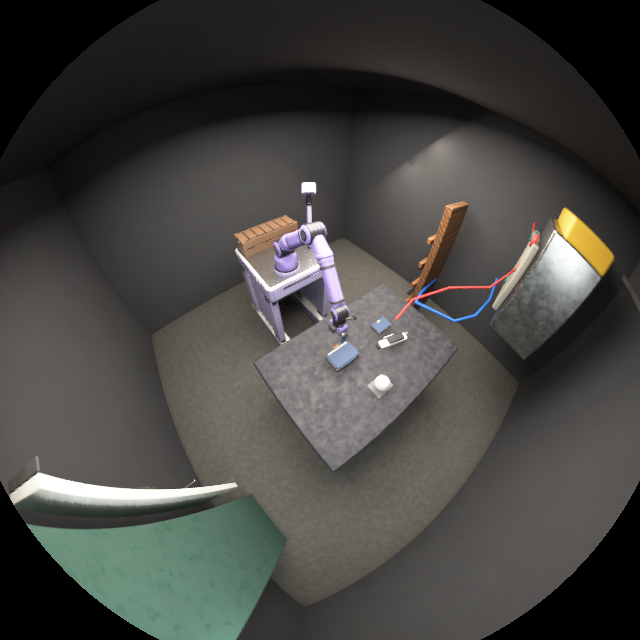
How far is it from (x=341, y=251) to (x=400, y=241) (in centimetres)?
100.0

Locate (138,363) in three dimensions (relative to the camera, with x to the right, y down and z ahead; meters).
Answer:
(-1.821, 0.436, 1.596)

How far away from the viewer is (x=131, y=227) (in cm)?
140.1

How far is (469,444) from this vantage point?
1.530m

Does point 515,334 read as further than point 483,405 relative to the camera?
No

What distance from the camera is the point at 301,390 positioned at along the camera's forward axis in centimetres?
122.1

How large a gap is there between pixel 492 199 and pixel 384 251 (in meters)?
1.763

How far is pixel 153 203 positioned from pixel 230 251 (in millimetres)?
1145

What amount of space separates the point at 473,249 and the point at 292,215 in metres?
2.257

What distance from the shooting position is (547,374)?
1.296 m

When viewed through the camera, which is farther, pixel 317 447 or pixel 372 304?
pixel 372 304

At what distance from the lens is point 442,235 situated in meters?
1.528

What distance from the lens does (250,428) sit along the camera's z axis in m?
1.717

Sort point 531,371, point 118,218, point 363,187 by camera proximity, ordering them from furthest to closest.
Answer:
point 363,187 > point 531,371 > point 118,218

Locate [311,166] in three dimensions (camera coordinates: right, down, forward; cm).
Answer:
(-10.7, -193.4, 224.3)

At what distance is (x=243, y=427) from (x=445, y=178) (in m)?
3.153

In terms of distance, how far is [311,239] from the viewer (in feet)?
3.105

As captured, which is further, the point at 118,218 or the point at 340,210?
the point at 340,210

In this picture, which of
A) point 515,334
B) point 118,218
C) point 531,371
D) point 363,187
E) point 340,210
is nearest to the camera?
point 515,334

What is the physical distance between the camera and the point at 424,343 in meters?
1.412

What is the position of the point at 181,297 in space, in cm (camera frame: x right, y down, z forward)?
(-175.3, -28.5, 233.6)

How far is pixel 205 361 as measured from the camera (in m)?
2.116

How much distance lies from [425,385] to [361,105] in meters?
3.140
